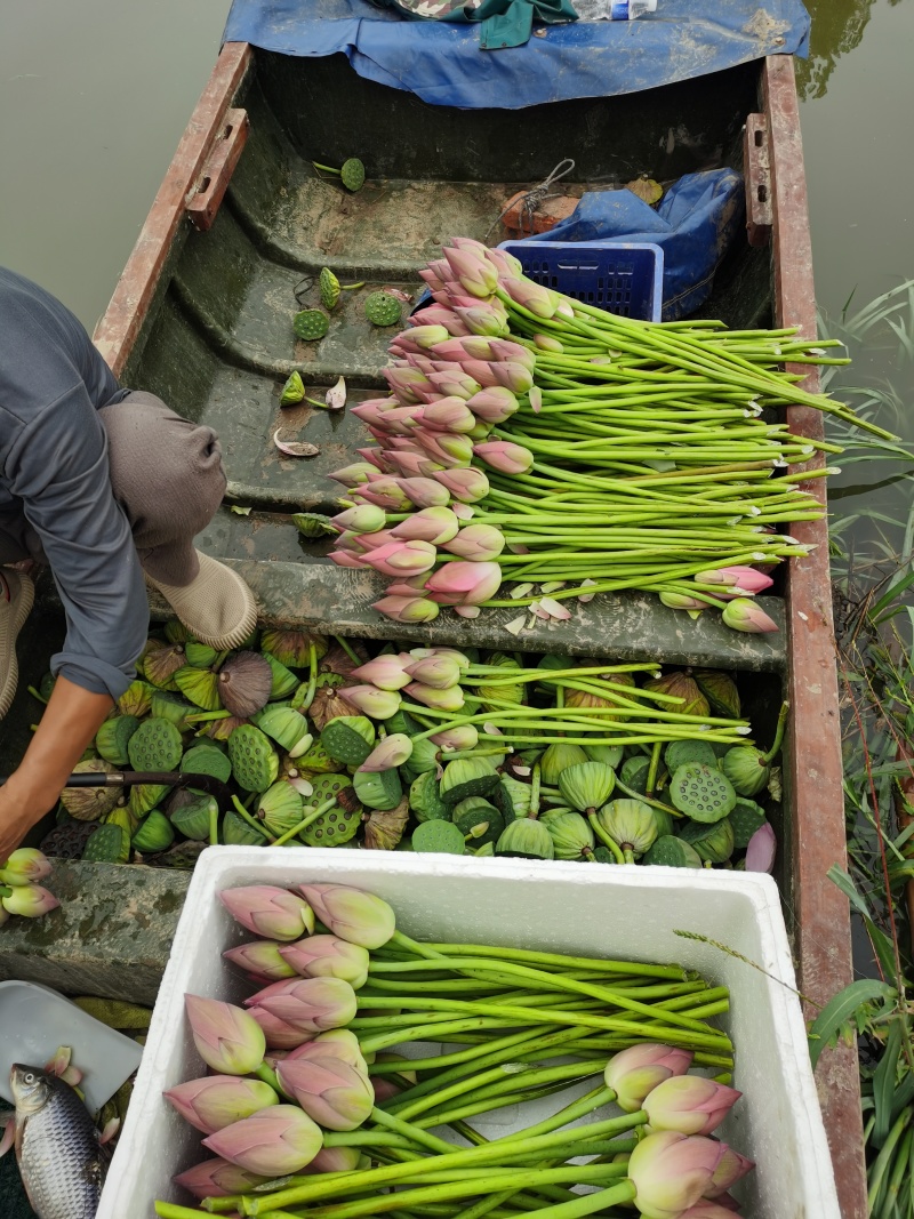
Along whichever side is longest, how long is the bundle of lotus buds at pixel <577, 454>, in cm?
64.9cm.
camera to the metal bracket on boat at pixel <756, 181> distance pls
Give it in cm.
159.8cm.
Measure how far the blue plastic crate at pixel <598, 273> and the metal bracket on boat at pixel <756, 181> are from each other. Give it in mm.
279mm.
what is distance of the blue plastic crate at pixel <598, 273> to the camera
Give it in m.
1.603m.
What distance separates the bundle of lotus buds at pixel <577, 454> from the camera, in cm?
128.2cm.
